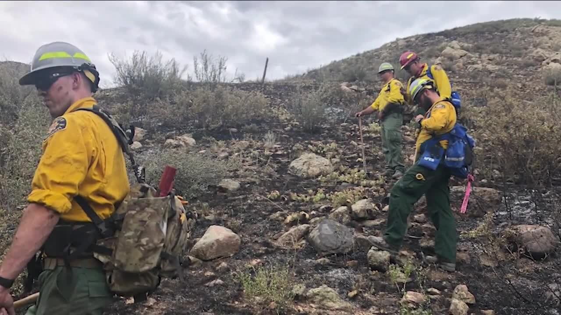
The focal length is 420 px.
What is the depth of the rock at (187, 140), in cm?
721.9
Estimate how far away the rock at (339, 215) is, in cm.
457.0
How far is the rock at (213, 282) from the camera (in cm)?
338.5
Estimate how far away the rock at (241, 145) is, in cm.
712.9
